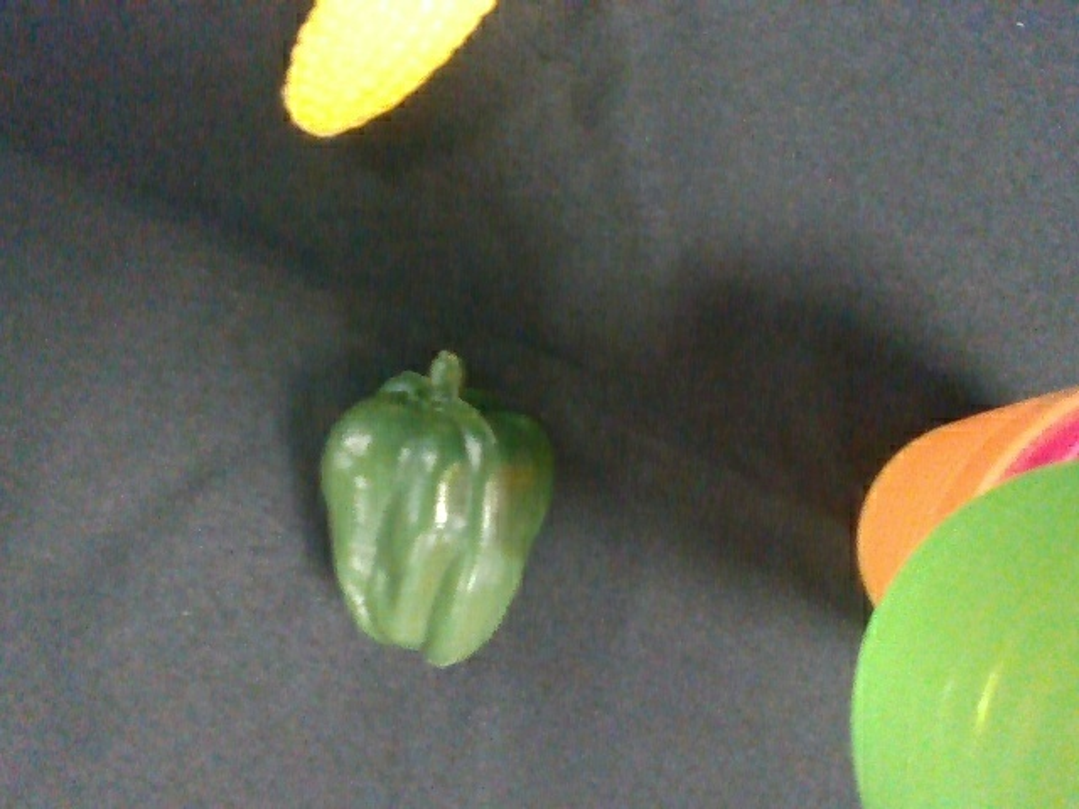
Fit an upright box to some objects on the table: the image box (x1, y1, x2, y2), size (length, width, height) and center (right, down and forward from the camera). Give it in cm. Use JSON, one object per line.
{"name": "green bell pepper", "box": [320, 351, 553, 667], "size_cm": [5.9, 4.6, 4.3], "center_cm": [-2.3, 2.1, 22.3]}

